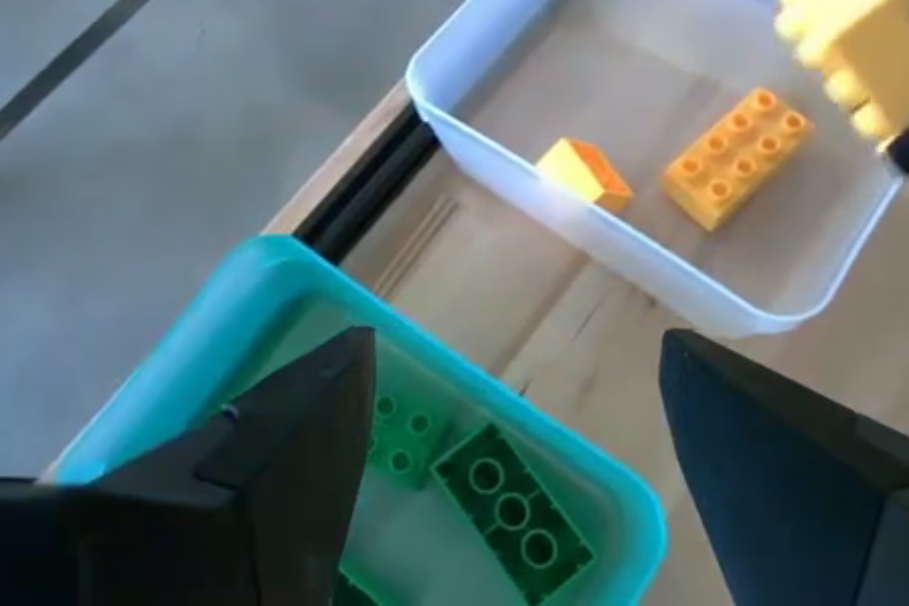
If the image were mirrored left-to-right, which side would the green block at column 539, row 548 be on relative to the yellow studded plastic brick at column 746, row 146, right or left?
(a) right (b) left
a
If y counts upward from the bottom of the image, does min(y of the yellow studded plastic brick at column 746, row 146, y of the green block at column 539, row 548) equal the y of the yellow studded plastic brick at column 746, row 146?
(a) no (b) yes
a
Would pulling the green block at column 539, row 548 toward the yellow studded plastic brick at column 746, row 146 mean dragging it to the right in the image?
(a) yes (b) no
a
